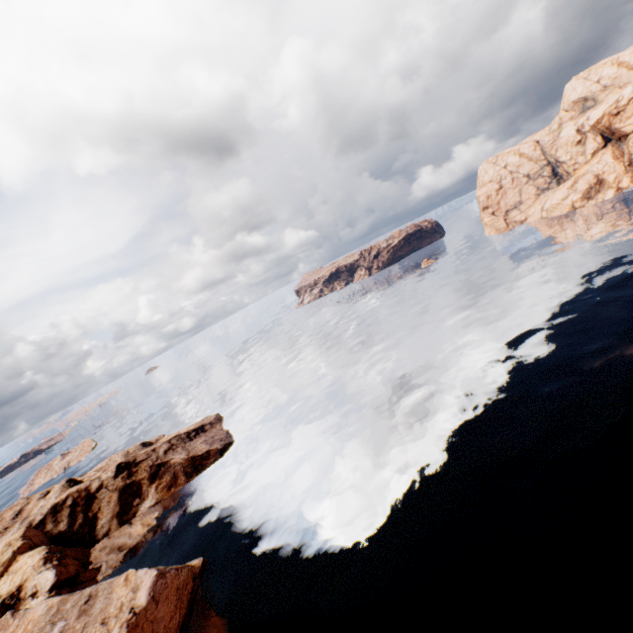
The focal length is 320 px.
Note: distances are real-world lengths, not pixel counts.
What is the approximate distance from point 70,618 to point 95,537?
32107mm

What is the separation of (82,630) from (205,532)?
16.7 metres

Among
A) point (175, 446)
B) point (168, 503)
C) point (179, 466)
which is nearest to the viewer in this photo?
point (168, 503)

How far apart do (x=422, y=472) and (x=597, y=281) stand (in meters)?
49.8

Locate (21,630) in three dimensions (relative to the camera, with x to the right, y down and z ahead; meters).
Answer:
(-31.83, 33.86, 34.12)

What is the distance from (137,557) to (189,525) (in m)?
8.65

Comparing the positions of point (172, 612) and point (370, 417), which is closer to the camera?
point (172, 612)

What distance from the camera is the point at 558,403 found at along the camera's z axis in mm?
37000

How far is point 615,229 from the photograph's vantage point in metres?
74.2

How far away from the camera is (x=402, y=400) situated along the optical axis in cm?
5300

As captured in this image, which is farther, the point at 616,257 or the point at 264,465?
the point at 616,257

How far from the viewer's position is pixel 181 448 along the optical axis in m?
67.8

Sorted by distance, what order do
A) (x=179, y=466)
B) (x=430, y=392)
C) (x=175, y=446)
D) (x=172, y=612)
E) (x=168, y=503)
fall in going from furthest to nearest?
(x=175, y=446)
(x=179, y=466)
(x=168, y=503)
(x=430, y=392)
(x=172, y=612)

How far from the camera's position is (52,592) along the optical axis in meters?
44.4

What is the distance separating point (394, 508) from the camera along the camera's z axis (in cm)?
3472

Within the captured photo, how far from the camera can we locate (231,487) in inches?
2121

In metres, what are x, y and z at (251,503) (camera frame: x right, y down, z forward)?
(-9.68, 28.02, 47.31)

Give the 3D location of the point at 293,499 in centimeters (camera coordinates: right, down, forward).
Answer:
(-321, 2534, 4372)

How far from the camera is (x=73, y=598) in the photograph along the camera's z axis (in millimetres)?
34500

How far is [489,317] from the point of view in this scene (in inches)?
2549

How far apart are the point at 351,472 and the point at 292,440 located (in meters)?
17.6

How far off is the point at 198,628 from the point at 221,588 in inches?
147

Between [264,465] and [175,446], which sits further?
[175,446]
